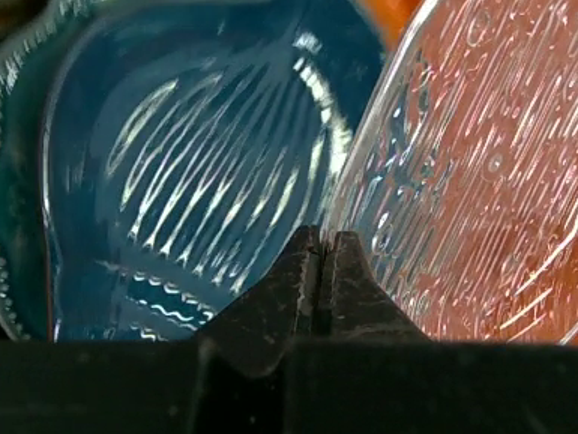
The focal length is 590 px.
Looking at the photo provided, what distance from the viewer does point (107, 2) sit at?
0.693 feet

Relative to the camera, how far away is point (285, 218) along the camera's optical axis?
261 millimetres

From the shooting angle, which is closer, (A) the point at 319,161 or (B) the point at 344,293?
(B) the point at 344,293

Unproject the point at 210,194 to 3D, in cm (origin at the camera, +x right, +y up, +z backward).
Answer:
(-3.1, 0.9, -24.3)

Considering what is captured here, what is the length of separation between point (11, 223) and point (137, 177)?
0.045 meters

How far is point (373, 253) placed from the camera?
0.540 ft

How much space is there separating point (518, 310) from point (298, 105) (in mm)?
127

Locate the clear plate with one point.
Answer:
[527, 126]

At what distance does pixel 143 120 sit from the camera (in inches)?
8.88

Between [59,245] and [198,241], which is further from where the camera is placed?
[198,241]

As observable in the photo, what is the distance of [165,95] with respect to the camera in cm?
22.9

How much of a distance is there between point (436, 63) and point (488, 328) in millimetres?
94

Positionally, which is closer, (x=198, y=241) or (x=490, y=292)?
(x=490, y=292)

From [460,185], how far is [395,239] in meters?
0.027

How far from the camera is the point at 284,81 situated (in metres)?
0.256

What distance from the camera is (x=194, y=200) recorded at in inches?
9.44

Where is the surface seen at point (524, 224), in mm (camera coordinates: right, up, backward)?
(80, -3, -193)

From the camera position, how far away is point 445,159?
169mm
